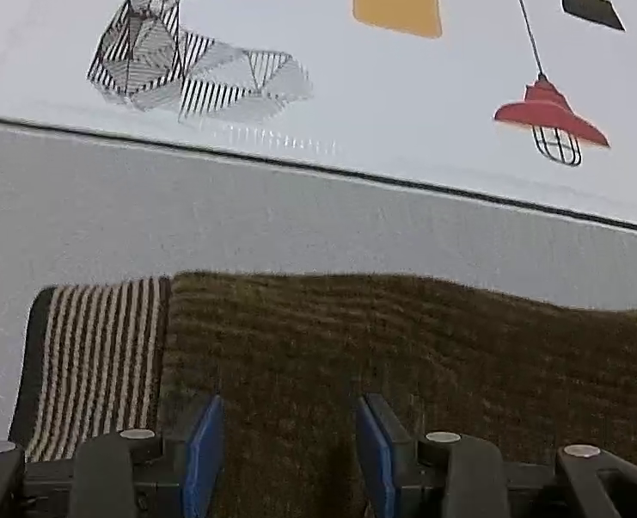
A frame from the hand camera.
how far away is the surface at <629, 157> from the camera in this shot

About 0.367 metres from the camera.

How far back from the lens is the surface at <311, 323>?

0.212 metres.

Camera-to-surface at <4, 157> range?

About 0.286 metres from the camera.

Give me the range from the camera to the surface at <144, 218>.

Somewhere near 0.283 metres.

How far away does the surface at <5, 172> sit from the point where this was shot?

It's roughly 0.282 metres from the lens.

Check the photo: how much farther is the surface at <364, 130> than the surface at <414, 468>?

That's about 0.230 metres.

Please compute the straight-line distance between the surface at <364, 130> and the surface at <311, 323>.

approx 0.153 metres

